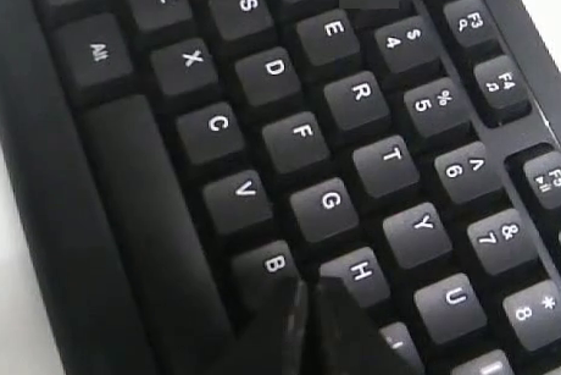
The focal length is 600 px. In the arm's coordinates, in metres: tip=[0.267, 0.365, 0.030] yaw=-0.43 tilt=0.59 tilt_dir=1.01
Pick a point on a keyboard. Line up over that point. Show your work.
Keyboard: at (243, 104)
Spot straight below the gripper: (297, 347)
Offset right in the picture ~ -0.014 m
Offset up in the picture ~ 0.060 m
Picture right, in the arm's axes = (cos(yaw), sin(yaw)) = (cos(-0.43), sin(-0.43)) = (0.909, -0.417)
Picture up, in the arm's axes = (-sin(yaw), cos(yaw)) = (0.417, 0.909)
Move = offset right * picture right + offset up * picture up = -0.014 * (0.909, -0.417) + 0.060 * (0.417, 0.909) = (0.012, 0.060) m
Goal = tip + move = (0.267, 0.365) + (0.012, 0.060) = (0.279, 0.425) m
Length of the move = sqrt(0.012**2 + 0.060**2) = 0.061 m
Lined up already (within 0.02 m)? 0.061 >= 0.02, so no
